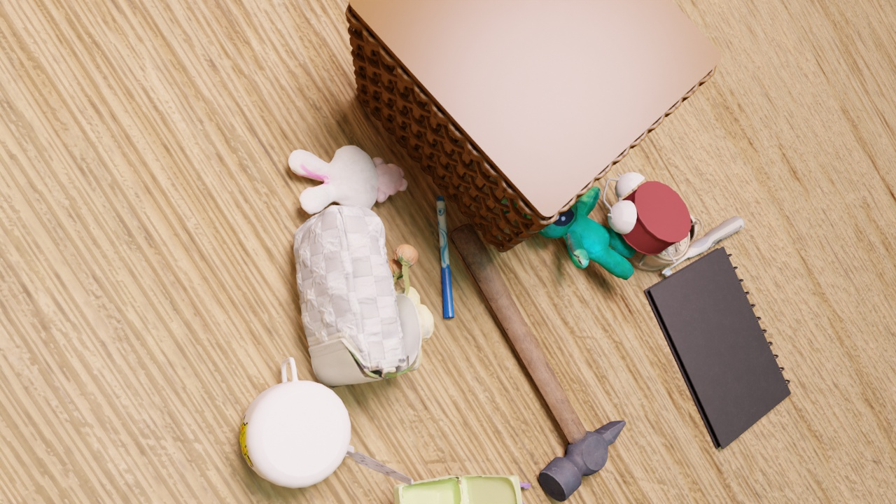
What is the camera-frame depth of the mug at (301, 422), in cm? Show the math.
Edge pixels: (330, 388), (259, 476)
Physical span parallel to the image plane: about 10.4 cm
Apparent span = sqrt((330 - 259)^2 + (476 - 388)^2) = 113 px
Focal length: about 640 px
Distance from the camera = focal length * physical span / apparent span = 640 * 10.4 / 113 = 58.9 cm
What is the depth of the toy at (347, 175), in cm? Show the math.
Edge pixels: (299, 196), (407, 185)
Physical span parallel to the image plane: about 11.5 cm
Apparent span = sqrt((407 - 299)^2 + (196 - 185)^2) = 109 px
Distance from the camera = focal length * physical span / apparent span = 640 * 11.5 / 109 = 67.5 cm
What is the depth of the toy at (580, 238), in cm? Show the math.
Edge pixels: (568, 209), (627, 279)
Physical span parallel to the image plane: about 11.3 cm
Apparent span = sqrt((627 - 568)^2 + (279 - 209)^2) = 92 px
Distance from the camera = focal length * physical span / apparent span = 640 * 11.3 / 92 = 78.6 cm
